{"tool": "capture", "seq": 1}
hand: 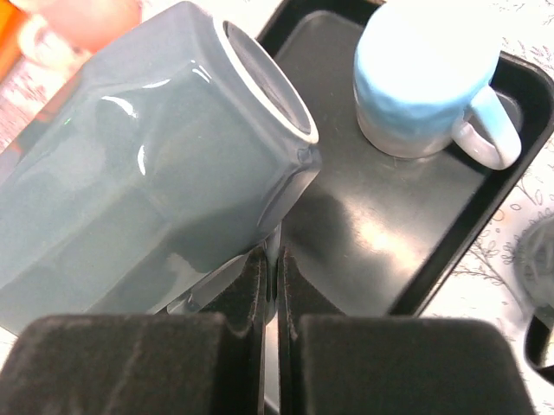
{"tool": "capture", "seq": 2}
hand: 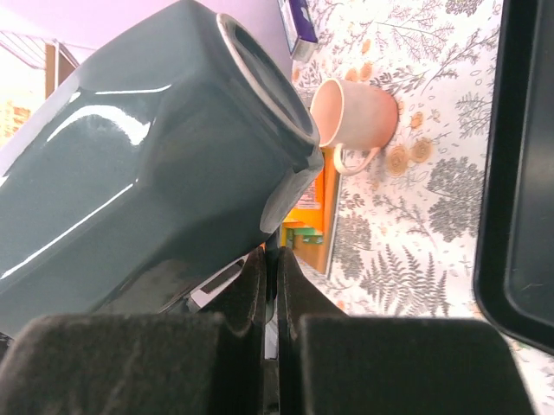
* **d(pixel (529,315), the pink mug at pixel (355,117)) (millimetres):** 265
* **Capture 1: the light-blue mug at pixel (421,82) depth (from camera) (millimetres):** 193
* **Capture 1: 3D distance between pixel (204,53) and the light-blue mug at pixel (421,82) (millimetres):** 157
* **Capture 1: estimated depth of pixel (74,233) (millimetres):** 88
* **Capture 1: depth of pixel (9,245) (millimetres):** 93
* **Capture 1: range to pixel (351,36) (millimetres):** 303
